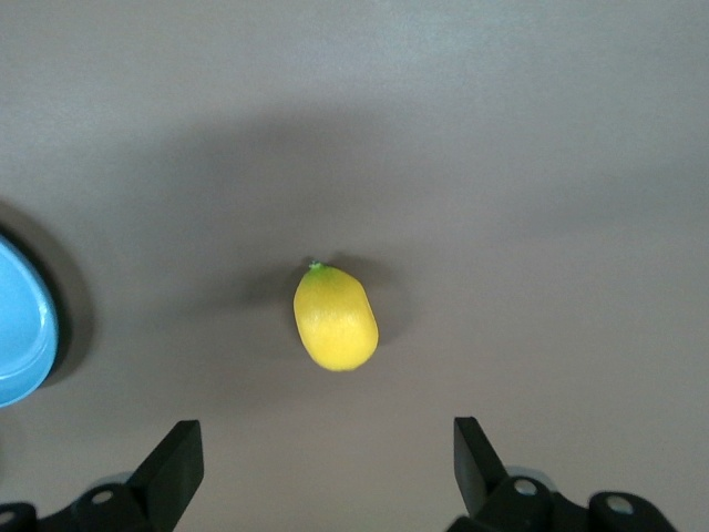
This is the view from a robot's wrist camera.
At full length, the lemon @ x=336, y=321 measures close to 3.5 in.
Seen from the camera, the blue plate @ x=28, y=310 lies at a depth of 14.4 in.
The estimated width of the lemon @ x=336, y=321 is 2.2 in.
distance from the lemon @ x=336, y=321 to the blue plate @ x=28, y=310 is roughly 10.7 in
